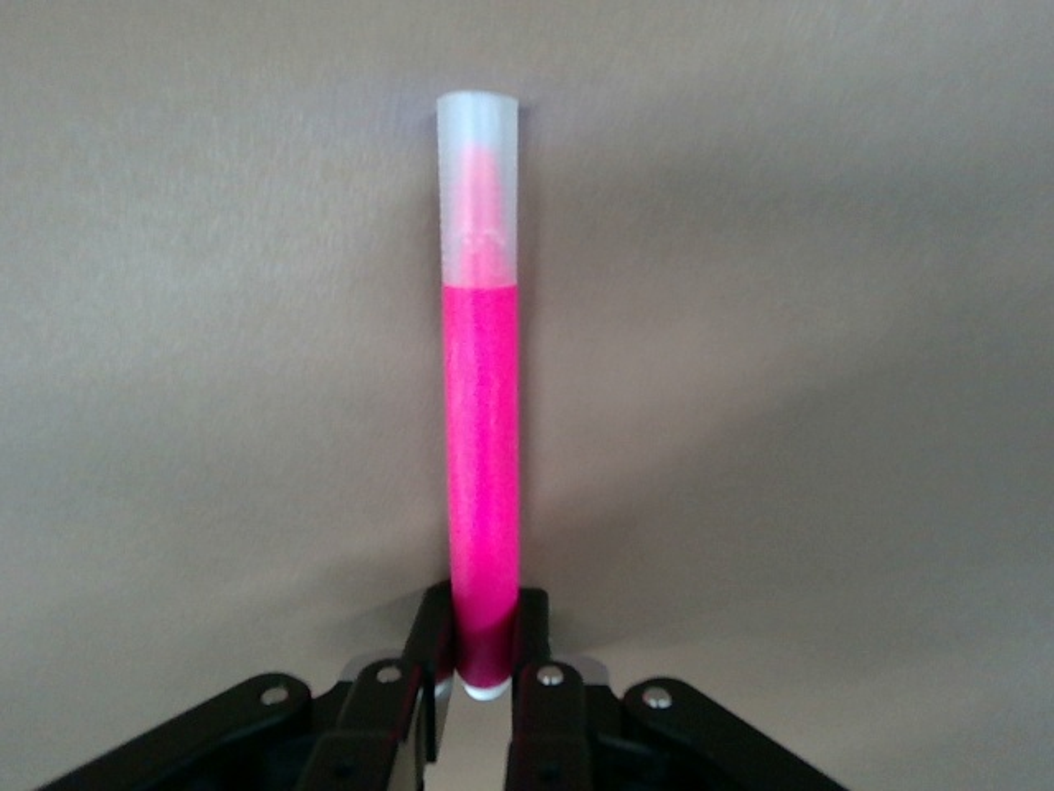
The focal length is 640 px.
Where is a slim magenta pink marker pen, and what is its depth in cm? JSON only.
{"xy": [478, 122], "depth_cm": 11.1}
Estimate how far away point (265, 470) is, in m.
0.143
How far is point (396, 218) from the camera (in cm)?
12.7
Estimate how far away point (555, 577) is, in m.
0.151
